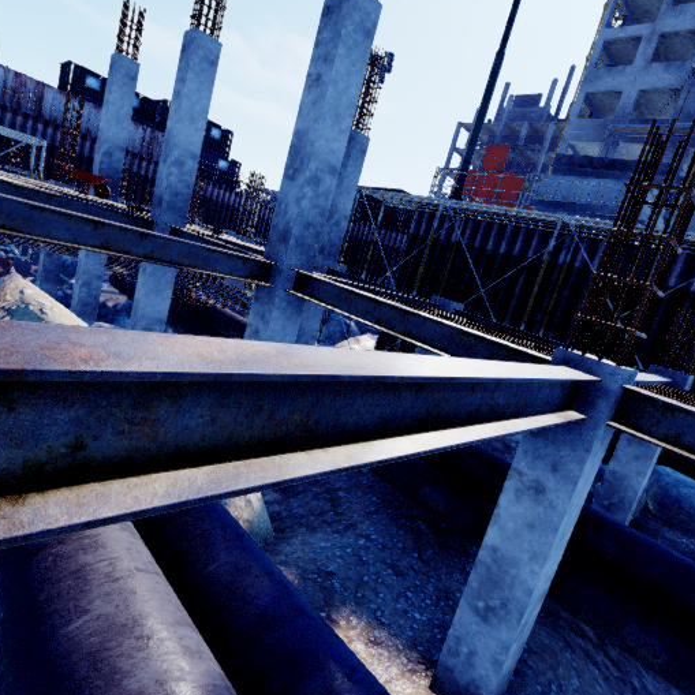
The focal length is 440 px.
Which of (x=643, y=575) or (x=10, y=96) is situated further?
(x=10, y=96)

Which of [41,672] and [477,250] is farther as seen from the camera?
[477,250]

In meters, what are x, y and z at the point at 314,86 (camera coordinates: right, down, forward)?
(-0.47, -3.94, 6.71)

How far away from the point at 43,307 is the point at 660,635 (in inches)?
362

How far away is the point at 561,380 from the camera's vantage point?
2921mm

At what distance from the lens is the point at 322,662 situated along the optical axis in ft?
9.37

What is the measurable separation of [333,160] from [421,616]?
6.79 metres

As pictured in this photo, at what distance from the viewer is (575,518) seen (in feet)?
13.8

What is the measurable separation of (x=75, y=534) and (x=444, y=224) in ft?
50.1

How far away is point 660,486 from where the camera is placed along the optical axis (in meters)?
9.30

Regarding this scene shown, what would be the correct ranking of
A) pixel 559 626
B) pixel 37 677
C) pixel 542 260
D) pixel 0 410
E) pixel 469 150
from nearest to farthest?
pixel 0 410
pixel 37 677
pixel 559 626
pixel 542 260
pixel 469 150

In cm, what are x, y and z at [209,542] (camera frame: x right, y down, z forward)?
(-114, 164, 372)

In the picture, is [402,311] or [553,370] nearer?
[553,370]

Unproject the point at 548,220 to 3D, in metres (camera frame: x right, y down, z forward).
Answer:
(6.02, -3.78, 12.71)

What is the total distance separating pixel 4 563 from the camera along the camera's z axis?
9.59 feet

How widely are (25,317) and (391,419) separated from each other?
6363mm

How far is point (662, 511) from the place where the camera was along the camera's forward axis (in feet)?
30.1

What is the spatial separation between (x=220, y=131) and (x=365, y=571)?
137 feet

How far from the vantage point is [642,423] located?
367cm

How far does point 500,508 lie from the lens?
425cm

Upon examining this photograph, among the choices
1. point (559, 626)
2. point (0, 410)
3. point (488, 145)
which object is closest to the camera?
point (0, 410)

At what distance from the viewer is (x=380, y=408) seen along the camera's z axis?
186 cm

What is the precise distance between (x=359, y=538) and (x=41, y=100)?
33.2 meters
